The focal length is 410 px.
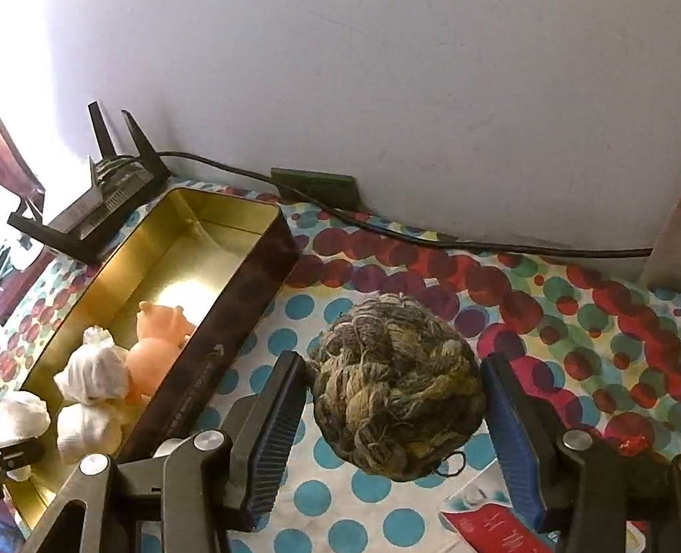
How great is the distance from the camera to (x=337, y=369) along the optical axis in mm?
103

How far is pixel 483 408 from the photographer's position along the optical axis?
0.102 m

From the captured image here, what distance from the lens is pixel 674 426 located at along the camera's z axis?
179 mm

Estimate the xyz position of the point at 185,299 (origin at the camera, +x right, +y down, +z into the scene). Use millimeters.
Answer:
(-142, 22, 357)

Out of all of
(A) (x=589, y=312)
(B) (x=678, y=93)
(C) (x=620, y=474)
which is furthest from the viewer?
(A) (x=589, y=312)

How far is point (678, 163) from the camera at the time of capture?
181 millimetres

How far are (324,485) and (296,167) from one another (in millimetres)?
280

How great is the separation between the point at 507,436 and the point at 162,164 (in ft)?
1.718

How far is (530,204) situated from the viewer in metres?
0.269

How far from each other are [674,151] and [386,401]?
0.232 meters

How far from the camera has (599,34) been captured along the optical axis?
0.497 ft

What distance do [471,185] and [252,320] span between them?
194 mm

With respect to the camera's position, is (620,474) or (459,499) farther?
(459,499)

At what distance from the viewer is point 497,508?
0.184 metres

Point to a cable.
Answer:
(461,246)

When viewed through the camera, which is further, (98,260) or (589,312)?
(98,260)

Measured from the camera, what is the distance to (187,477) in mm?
68

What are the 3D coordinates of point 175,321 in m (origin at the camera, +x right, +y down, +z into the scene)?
(-0.123, 0.034, 0.286)

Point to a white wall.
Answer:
[393, 6]

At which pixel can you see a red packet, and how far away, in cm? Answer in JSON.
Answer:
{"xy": [492, 542], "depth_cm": 17.4}
